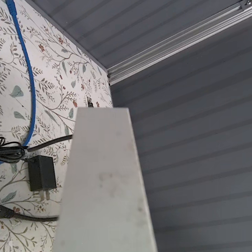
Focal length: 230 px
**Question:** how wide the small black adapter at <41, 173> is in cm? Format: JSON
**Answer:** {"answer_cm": 4.0}

